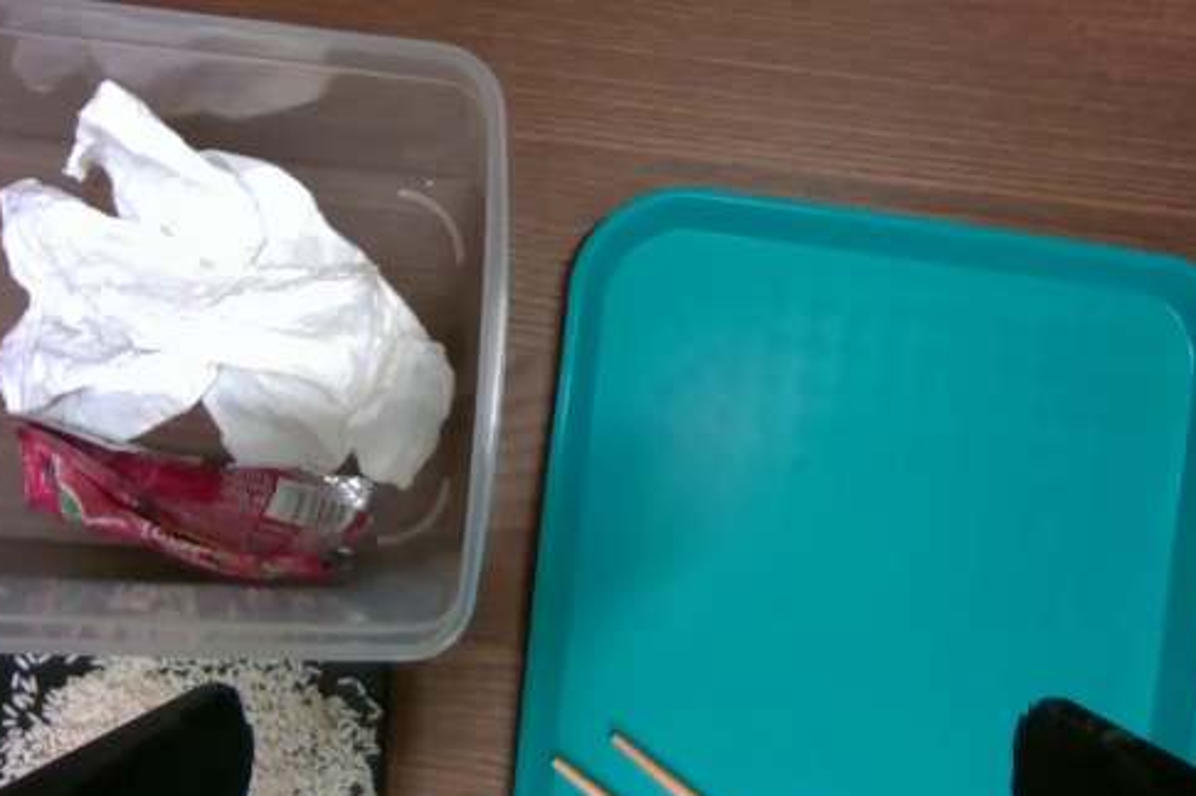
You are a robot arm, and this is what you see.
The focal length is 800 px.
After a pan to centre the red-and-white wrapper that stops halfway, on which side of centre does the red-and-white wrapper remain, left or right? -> Left
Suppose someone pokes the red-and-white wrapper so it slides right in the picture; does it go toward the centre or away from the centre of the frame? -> Toward the centre
